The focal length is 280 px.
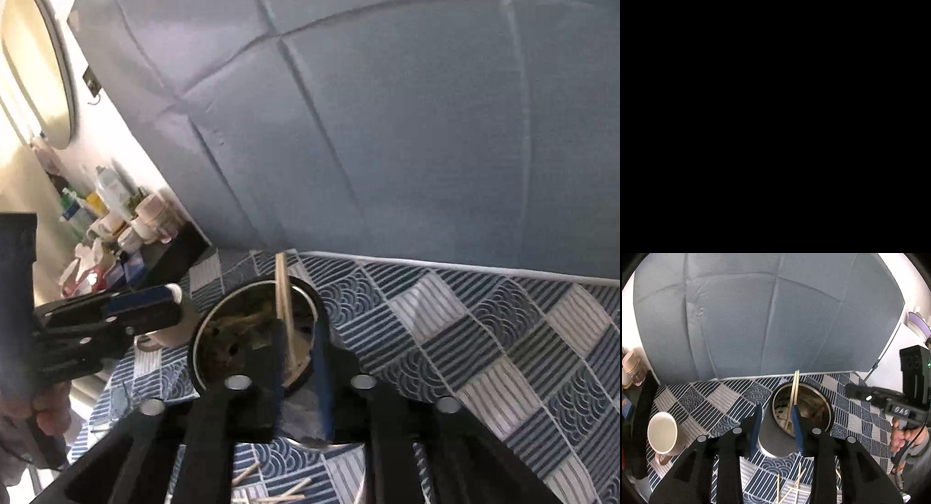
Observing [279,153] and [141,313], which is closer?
[141,313]

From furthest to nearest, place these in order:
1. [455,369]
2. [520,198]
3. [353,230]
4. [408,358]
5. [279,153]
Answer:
[353,230] > [279,153] > [408,358] > [455,369] > [520,198]

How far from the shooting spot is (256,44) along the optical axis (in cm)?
22.5

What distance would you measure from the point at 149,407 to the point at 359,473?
0.251 m

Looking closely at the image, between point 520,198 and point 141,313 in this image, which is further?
point 520,198

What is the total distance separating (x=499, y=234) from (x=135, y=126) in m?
0.593

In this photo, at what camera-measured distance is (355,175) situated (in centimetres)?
31.0

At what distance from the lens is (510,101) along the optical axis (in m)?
0.166

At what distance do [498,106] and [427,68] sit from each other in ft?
0.223

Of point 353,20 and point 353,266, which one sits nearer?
point 353,20

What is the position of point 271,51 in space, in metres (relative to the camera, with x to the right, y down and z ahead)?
(-0.035, -0.200, 0.227)

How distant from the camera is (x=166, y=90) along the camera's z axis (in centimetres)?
31.7

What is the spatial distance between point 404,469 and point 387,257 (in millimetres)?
367

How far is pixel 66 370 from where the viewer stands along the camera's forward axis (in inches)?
3.73

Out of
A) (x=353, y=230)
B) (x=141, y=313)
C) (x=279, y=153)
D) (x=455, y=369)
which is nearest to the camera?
(x=141, y=313)

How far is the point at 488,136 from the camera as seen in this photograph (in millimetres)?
202

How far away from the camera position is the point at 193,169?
435 millimetres

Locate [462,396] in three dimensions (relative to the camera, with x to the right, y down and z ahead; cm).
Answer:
(15.9, 14.6, 23.1)

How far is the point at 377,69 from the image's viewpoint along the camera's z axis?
8.06 inches

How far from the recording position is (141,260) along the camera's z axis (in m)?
0.540

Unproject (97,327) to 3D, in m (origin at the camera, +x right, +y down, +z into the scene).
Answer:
(-0.122, 0.043, 0.124)

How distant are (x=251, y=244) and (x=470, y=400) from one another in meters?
0.447

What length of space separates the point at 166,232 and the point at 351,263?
0.405m
